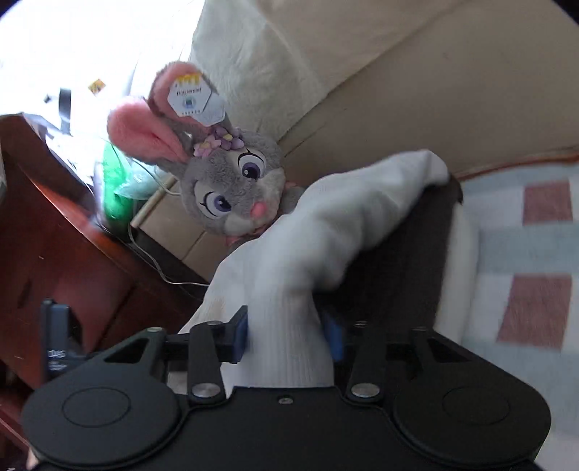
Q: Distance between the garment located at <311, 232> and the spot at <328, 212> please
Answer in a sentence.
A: The actual distance between the garment located at <311, 232> and the spot at <328, 212> is close to 17mm.
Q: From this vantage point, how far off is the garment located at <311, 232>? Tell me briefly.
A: The garment located at <311, 232> is at a depth of 132mm.
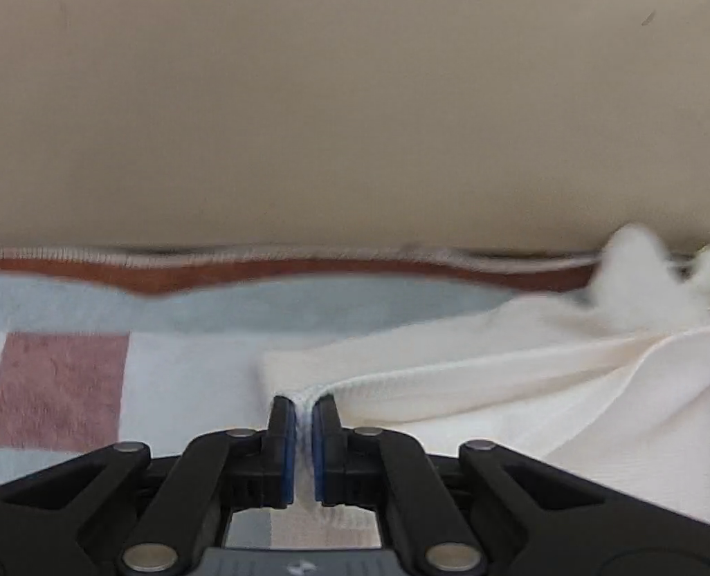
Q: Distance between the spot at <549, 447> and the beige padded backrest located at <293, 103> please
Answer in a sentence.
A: The actual distance between the spot at <549, 447> and the beige padded backrest located at <293, 103> is close to 194mm.
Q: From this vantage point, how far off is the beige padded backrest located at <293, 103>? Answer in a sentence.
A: The beige padded backrest located at <293, 103> is at a depth of 234mm.
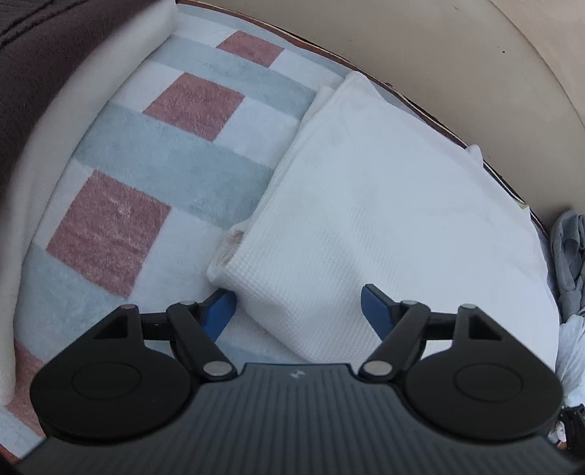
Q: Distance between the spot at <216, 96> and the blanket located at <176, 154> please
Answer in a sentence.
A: The actual distance between the spot at <216, 96> and the blanket located at <176, 154> is close to 73mm.
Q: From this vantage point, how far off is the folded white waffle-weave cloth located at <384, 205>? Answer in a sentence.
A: The folded white waffle-weave cloth located at <384, 205> is at a depth of 206mm.
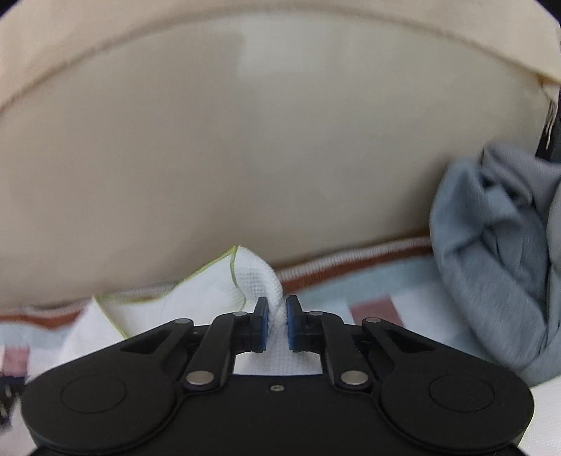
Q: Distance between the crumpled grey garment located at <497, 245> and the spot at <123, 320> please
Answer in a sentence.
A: The actual distance between the crumpled grey garment located at <497, 245> and the spot at <123, 320> is close to 396mm.
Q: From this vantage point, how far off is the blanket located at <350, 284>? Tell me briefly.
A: The blanket located at <350, 284> is at a depth of 236mm.
